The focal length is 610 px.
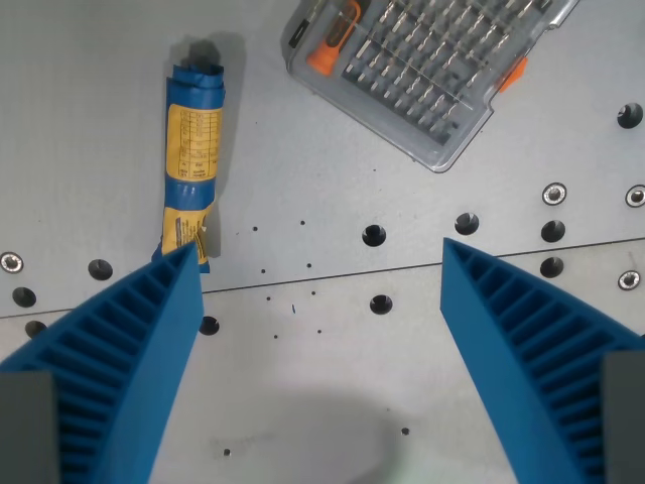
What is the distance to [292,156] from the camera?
0.436 meters

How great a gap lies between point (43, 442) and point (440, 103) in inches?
14.24

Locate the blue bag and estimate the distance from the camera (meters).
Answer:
(191, 162), 0.402 meters

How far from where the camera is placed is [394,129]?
1.366ft

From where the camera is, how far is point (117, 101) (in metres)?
0.415

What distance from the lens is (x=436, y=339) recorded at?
0.508 metres

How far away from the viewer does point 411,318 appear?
49.8 centimetres

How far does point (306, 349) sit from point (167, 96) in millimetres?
232

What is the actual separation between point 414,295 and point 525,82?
0.589 ft

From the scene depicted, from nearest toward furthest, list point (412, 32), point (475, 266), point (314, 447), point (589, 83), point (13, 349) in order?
point (475, 266) < point (412, 32) < point (589, 83) < point (13, 349) < point (314, 447)

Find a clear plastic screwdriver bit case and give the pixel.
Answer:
[423, 66]

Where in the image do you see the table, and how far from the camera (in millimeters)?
[333, 403], 535 millimeters

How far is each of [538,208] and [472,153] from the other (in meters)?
0.069

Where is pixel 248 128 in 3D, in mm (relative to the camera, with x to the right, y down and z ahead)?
(-54, -84, 426)

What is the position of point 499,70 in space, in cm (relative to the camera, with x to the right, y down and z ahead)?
(11.3, -11.6, 39.7)

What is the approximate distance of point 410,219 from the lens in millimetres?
460

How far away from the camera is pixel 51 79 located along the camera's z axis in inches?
16.05

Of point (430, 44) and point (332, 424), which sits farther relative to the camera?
point (332, 424)

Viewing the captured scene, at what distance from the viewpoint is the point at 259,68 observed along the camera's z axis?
0.407 metres

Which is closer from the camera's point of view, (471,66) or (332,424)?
(471,66)
